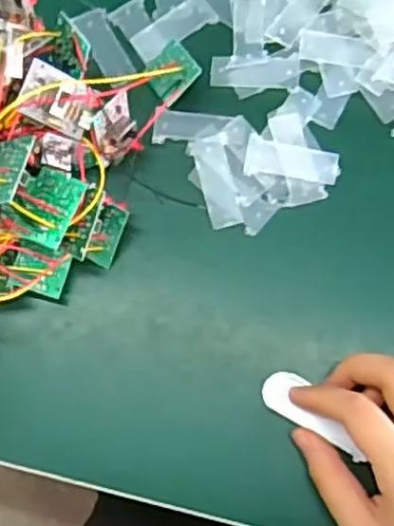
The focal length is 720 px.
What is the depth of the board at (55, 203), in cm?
34.4
